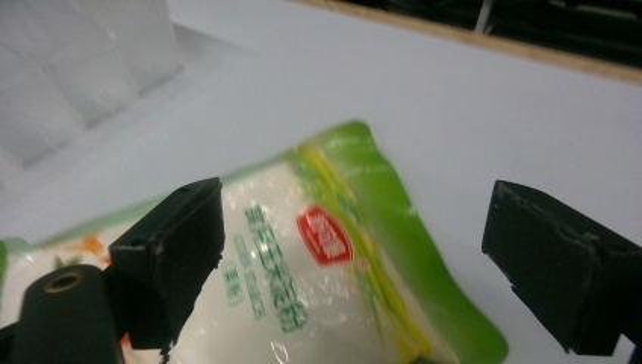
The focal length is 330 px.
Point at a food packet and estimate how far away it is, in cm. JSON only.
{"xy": [319, 279], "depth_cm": 14.7}
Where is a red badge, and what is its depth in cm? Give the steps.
Location: (326, 234)
Opposite edges: (306, 245), (339, 229)
Size in the image = √((339 - 306)² + (245 - 229)²) = 37 px
True size ≈ 1.8 cm
Distance = focal length · true size / size in the image = 330 · 1.8 / 37 = 16.1 cm
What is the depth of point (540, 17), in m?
1.576
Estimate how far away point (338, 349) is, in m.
0.130
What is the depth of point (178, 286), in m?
0.070
